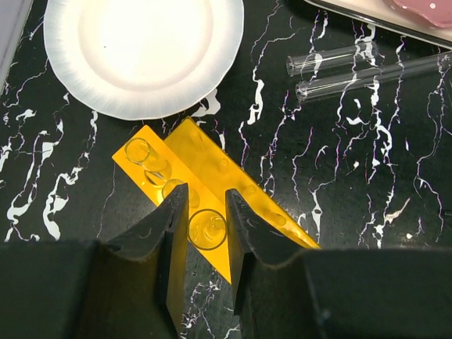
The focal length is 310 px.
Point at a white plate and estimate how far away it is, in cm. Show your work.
Pixel: (142, 37)
Endpoints: (44, 41), (239, 41)
Span in the image = 239 - 44 = 195 px
True span ~ 20.1 cm
Depth = focal length * true span / span in the image = 310 * 20.1 / 195 = 32.0 cm
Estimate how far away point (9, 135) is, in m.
0.341
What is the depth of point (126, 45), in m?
0.339
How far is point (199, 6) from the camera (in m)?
0.330
